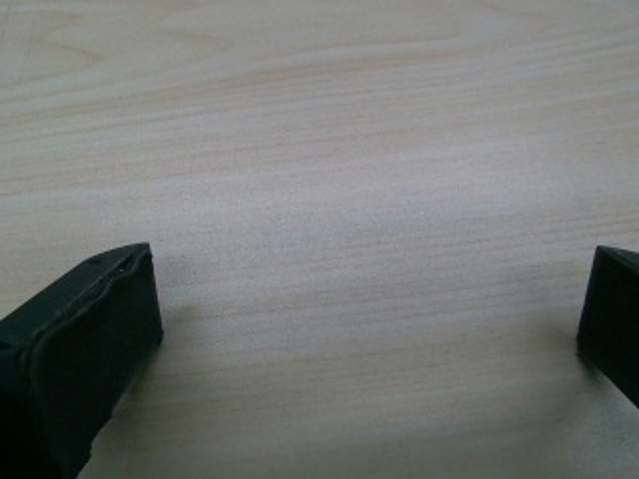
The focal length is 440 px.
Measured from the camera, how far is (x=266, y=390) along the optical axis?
9.7 cm

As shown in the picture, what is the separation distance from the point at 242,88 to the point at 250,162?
0.027 meters

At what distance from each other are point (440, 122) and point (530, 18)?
56 millimetres

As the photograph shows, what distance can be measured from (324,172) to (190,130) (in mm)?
42

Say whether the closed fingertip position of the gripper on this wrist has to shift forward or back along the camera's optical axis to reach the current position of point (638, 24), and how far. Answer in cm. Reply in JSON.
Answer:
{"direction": "forward", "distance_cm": 2.6}

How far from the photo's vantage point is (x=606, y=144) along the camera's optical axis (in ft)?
0.389

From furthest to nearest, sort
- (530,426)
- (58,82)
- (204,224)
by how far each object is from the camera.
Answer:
(58,82) → (204,224) → (530,426)

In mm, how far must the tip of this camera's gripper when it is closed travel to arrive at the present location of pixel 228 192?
43

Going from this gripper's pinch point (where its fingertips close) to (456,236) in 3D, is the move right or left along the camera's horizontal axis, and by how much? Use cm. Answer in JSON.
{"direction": "right", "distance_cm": 2.3}

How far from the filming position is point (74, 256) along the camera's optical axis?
114 millimetres

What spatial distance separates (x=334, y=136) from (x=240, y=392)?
73 millimetres

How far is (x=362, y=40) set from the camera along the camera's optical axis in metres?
0.139

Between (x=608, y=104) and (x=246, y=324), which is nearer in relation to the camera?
(x=246, y=324)

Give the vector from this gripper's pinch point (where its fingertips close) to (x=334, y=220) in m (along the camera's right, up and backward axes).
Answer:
(-0.008, 0.013, -0.001)

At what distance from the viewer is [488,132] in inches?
4.79

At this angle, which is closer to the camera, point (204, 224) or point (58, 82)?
point (204, 224)

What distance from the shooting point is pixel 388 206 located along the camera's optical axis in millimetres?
115

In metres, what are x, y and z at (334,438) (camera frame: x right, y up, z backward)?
(0.003, -0.042, -0.092)

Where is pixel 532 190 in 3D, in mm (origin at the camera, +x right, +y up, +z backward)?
(58, 13, -116)

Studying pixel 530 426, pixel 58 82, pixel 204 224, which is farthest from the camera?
pixel 58 82

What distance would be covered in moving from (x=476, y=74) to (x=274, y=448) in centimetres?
11.7

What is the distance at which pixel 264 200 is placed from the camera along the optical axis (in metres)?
0.118

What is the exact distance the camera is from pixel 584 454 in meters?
0.089

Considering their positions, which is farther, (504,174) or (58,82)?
(58,82)

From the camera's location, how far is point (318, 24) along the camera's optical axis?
14.3 centimetres

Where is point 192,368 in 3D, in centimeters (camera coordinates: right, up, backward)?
(-2.9, -2.9, -10.0)

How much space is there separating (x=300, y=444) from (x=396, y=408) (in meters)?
0.022
